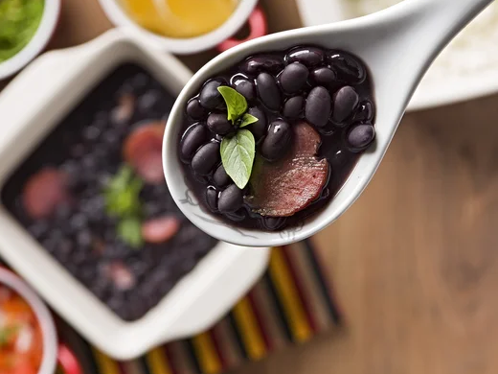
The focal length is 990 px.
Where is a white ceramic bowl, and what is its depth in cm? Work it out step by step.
Location: (43, 268)
Edge pixels: (20, 76), (167, 340)
Size in the image = sqrt((167 - 20)^2 + (340 - 76)^2) = 302 px
Real size ≈ 20.0 cm
Distance from the camera = focal length * real size / size in the image = 990 * 20.0 / 302 = 65.6 cm
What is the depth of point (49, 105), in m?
0.647
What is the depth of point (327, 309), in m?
0.706
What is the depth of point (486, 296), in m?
0.717
